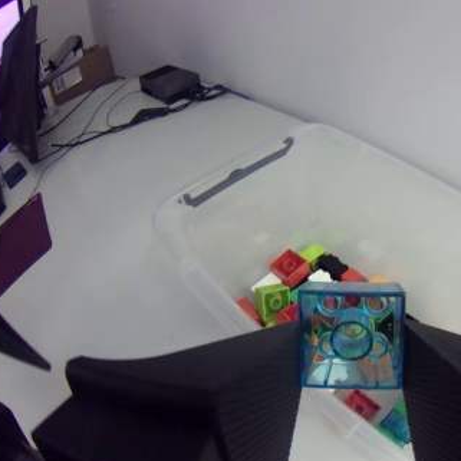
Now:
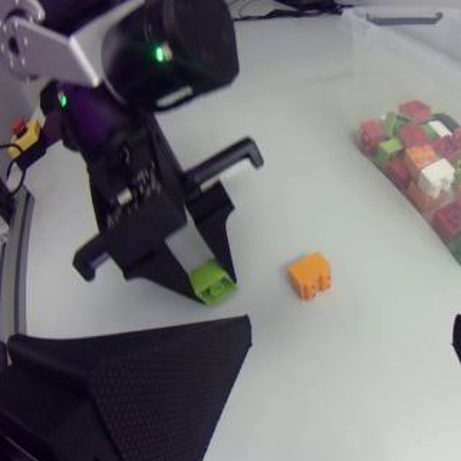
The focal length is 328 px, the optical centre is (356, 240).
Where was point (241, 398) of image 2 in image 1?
out of view
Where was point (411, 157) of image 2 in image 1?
hidden
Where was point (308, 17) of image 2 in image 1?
[174, 114]
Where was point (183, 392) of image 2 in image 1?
on the gripper
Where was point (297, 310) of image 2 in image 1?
out of view
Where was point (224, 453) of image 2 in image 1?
out of view
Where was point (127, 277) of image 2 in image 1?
out of view
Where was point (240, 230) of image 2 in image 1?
hidden
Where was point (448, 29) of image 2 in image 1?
[306, 153]
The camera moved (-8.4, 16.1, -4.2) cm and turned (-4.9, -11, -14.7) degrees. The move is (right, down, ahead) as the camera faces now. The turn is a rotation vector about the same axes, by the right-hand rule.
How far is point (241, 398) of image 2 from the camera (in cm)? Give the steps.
Match in image 1: out of view, so can't triangulate
Estimated depth ≈ 23.2 cm
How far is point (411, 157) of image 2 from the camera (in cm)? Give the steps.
Match in image 1: hidden, so can't triangulate
Estimated depth ≈ 32.0 cm
